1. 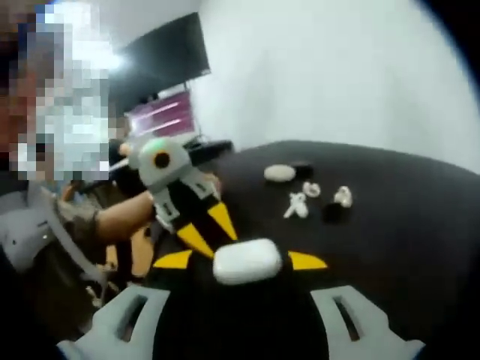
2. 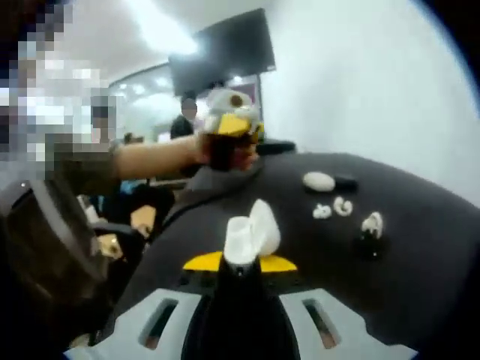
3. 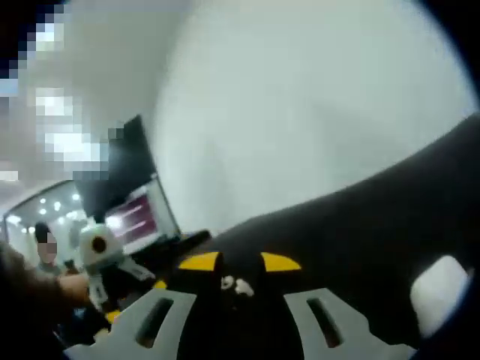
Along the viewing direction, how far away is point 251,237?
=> 46.6 centimetres.
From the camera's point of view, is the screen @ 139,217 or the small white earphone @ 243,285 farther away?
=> The screen.
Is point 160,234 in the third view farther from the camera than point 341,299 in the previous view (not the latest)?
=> Yes.
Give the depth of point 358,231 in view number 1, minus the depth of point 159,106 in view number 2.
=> -203.1 centimetres.
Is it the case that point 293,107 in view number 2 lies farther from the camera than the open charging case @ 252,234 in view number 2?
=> Yes.
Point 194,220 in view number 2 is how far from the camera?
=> 19.9 centimetres.
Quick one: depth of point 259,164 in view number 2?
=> 52.6 centimetres.
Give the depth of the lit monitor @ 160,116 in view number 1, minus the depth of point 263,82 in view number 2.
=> -121.6 centimetres.
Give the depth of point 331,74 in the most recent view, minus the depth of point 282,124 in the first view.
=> -50.0 centimetres.
